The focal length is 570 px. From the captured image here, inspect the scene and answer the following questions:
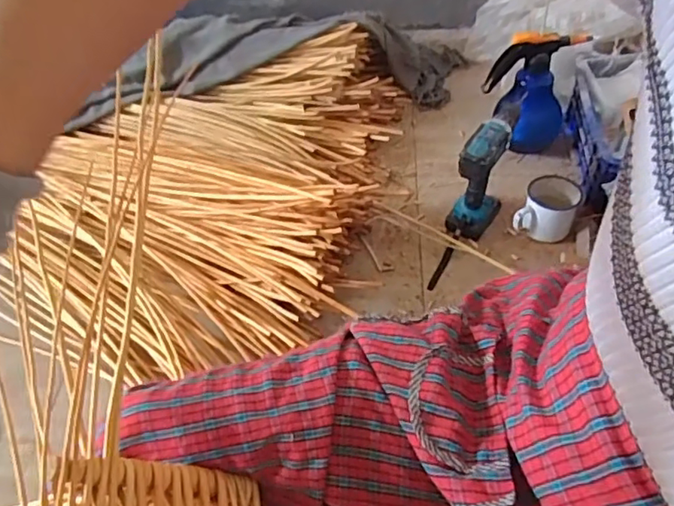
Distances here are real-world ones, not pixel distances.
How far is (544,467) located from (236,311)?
0.675 metres

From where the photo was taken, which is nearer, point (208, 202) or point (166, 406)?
point (166, 406)

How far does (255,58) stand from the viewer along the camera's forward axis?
1.278m

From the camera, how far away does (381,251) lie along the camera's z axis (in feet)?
3.578

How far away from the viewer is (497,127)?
97.8 centimetres

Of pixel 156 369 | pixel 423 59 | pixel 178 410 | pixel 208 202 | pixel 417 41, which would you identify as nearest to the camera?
pixel 178 410

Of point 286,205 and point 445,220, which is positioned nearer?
point 286,205

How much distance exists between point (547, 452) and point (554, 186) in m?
0.778

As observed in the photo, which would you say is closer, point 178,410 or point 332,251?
point 178,410

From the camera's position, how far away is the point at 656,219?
0.231 m

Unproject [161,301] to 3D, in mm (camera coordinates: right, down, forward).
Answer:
(-321, 89, 1054)

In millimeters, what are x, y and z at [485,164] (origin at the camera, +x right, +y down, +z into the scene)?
(245, -146, 945)

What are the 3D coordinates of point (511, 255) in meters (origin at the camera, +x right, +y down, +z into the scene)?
(0.320, 0.005, 1.050)

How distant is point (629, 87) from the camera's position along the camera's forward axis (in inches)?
41.74

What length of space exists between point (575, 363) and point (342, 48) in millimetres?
1038

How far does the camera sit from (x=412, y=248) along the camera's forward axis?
108.4cm

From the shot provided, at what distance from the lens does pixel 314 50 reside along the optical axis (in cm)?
127.4

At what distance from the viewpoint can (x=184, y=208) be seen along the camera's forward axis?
3.461 feet

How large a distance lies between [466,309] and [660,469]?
283mm

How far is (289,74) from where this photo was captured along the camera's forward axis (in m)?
1.272

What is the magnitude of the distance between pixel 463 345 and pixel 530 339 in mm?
69

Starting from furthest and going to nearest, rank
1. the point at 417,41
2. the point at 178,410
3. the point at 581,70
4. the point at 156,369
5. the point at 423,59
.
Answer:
the point at 417,41
the point at 423,59
the point at 581,70
the point at 156,369
the point at 178,410

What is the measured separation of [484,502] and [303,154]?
90.3 centimetres
